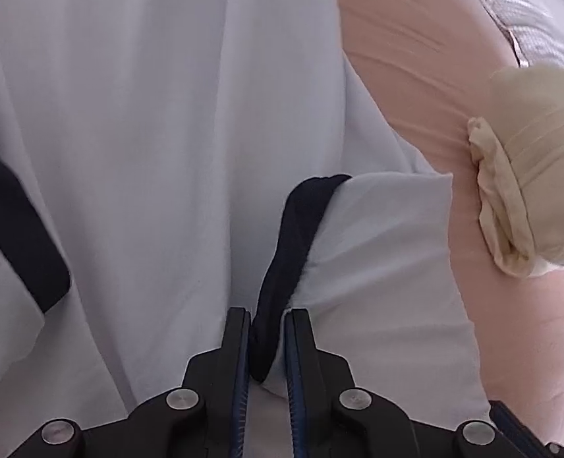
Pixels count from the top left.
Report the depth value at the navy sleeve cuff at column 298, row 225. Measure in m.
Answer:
I'd estimate 0.140 metres.
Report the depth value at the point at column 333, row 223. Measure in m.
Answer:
I'd estimate 0.145 metres.
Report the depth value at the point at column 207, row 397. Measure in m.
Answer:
I'd estimate 0.083 metres.
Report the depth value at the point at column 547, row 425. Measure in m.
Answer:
I'd estimate 0.219 metres.
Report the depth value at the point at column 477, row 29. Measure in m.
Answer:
I'd estimate 0.384 metres.
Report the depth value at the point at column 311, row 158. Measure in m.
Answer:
I'd estimate 0.171 metres.
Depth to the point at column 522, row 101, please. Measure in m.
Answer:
I'd estimate 0.199 metres.
